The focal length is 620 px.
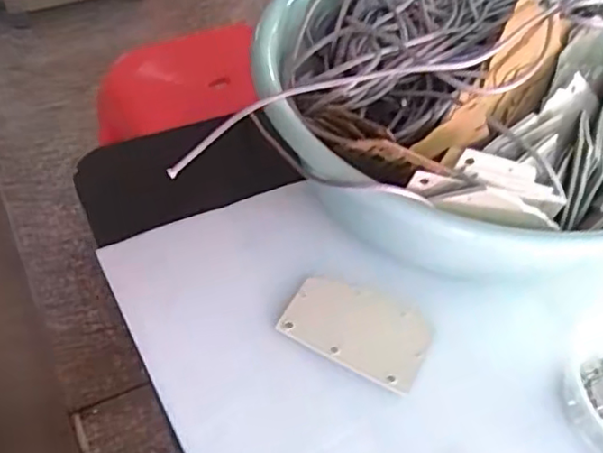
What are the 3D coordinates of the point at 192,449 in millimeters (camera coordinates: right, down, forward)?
(-57, 116, 322)

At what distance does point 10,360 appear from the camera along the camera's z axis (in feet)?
3.79

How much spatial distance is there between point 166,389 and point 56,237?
109.8 centimetres

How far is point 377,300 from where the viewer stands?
0.38 meters

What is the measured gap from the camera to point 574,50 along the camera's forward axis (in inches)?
16.94

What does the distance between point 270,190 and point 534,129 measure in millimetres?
178

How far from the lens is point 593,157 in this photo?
1.227 ft

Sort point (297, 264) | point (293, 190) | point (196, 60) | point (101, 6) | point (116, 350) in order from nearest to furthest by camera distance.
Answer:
point (297, 264)
point (293, 190)
point (196, 60)
point (116, 350)
point (101, 6)

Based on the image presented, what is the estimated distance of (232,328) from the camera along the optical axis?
0.36 meters

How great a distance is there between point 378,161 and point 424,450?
0.16m

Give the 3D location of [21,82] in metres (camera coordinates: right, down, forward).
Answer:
(-0.762, -0.391, 1.682)

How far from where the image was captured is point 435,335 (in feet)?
1.21

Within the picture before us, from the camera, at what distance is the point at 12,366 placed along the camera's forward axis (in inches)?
45.19

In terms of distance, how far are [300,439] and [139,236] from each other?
0.542ft

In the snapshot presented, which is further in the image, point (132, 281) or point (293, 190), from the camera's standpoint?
point (293, 190)

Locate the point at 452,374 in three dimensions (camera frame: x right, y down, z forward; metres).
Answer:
(0.086, 0.084, 0.355)

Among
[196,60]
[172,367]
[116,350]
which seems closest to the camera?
[172,367]

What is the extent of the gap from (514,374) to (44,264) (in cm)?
114.4

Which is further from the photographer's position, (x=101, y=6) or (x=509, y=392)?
(x=101, y=6)

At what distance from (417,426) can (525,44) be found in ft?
0.80

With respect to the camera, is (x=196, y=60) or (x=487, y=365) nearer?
(x=487, y=365)

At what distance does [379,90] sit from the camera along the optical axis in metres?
0.39

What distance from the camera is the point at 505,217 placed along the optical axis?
0.32m
